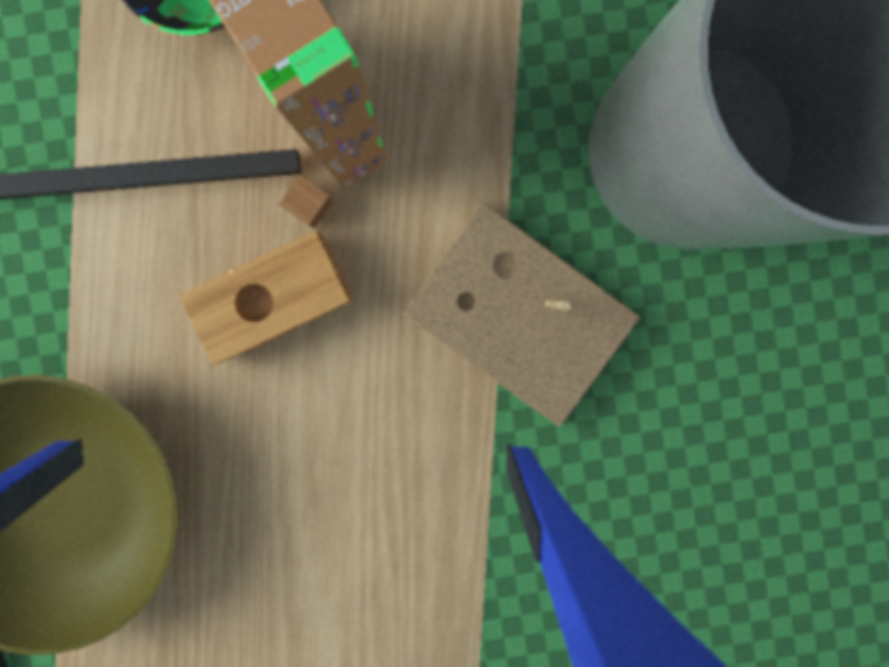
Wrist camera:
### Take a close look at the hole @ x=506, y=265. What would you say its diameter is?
around 0.016 m

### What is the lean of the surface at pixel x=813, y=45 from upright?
around 2 degrees

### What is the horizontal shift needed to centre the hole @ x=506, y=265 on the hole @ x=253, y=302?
around 0.150 m

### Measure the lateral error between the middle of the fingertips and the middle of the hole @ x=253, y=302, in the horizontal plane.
around 0.074 m

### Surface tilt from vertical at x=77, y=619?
around 41 degrees

